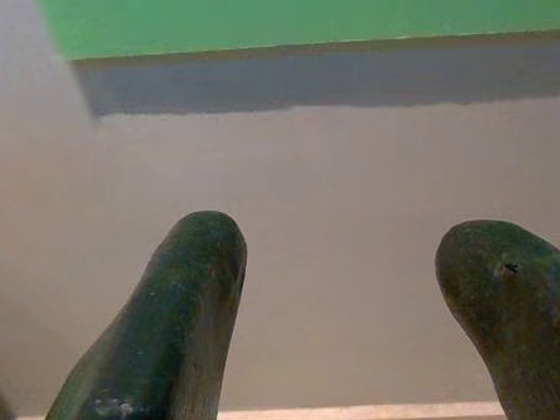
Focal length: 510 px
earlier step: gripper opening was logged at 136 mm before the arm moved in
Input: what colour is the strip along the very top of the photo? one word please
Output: green
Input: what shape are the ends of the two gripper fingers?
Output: rounded, blunt tips
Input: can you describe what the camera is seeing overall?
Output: two dark gripper fingers reach in from the bottom of the view, spread apart with nothing held between them. behind them is a plain, pale greyish surface, with a flat coloured piece along the top edge and a darker band just beneath it.
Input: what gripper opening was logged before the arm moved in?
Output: 136 mm
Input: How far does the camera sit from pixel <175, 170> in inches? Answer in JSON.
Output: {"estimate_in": 18.6}
